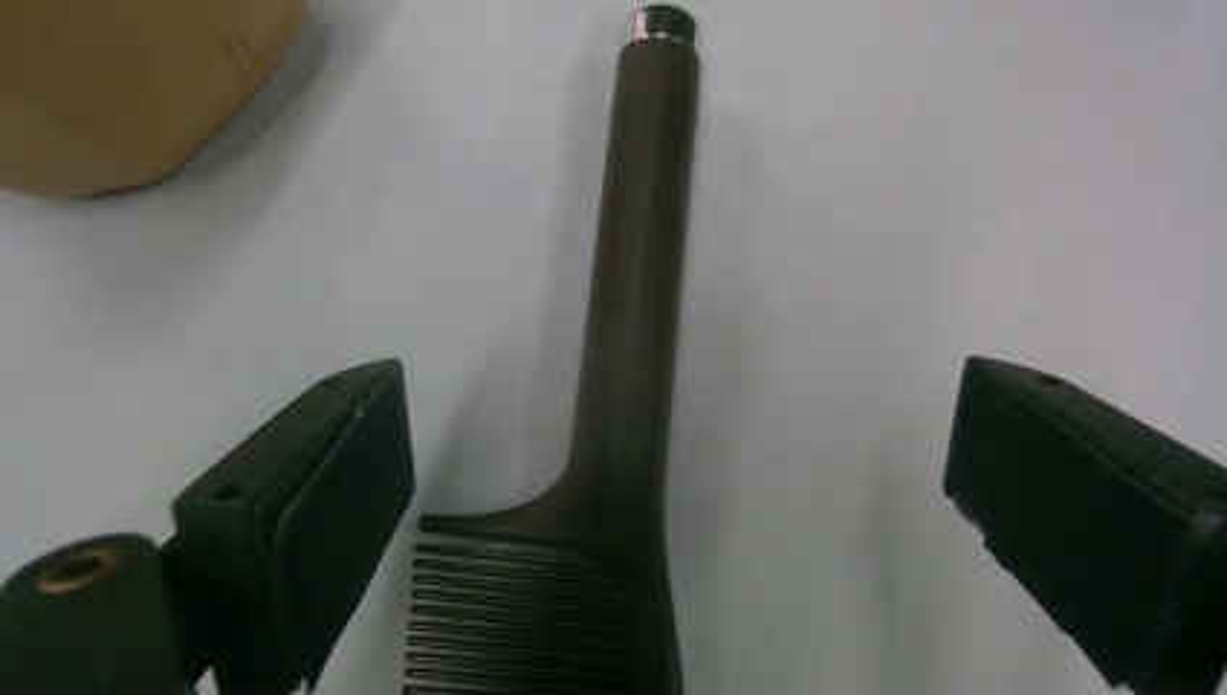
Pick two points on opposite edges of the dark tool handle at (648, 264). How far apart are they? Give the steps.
True size ≈ 1.8 cm
Endpoints: (594, 259), (680, 268)
Size in the image = √((680 − 594)² + (268 − 259)²) = 86 px
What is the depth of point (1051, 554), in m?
0.07
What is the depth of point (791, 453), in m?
0.14
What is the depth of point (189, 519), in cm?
5.8
